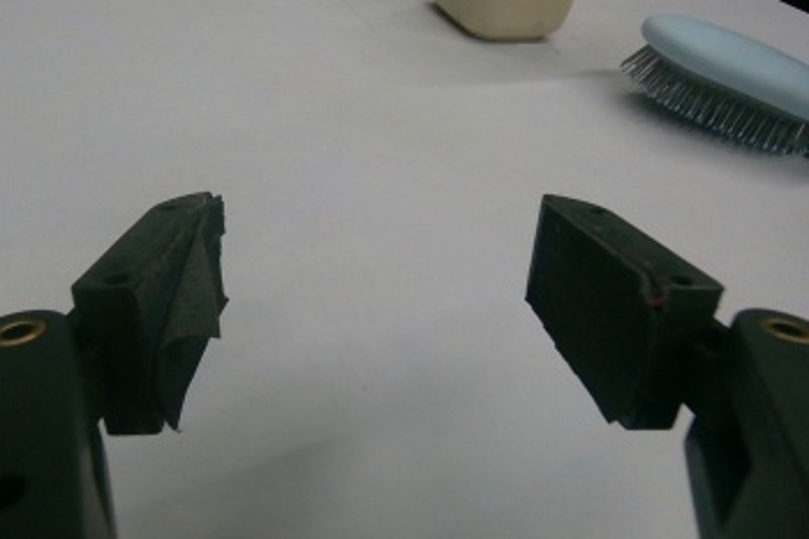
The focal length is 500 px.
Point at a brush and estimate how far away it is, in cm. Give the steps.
Position in the image: (726, 82)
Endpoints: (715, 130), (756, 41)
Size in pixels = √((756 - 715)² + (130 - 41)²) = 98 px
True size ≈ 5.8 cm
Depth = focal length × true size / size in pixels = 500 × 5.8 / 98 = 29.6 cm
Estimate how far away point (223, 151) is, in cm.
20.8
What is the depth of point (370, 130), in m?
0.237
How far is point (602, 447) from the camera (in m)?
0.142
